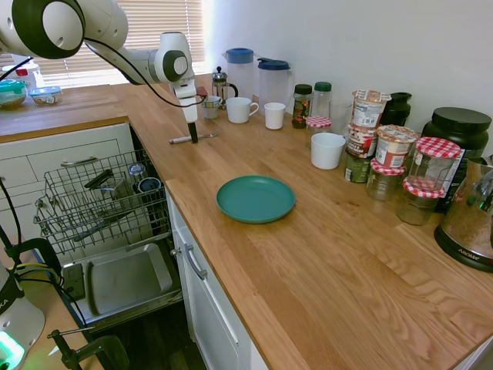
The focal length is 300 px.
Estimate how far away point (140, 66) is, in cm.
83.2
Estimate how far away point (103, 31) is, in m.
0.604
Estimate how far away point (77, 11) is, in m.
0.482
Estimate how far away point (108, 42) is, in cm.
62.9
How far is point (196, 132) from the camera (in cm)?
102.1
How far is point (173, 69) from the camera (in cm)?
82.8
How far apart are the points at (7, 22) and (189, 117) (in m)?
0.521
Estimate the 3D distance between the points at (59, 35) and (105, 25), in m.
0.160
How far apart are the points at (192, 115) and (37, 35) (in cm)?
51.0
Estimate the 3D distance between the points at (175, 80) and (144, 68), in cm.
8.7
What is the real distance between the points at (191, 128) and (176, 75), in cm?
20.1
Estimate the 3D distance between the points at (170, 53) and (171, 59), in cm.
1.8
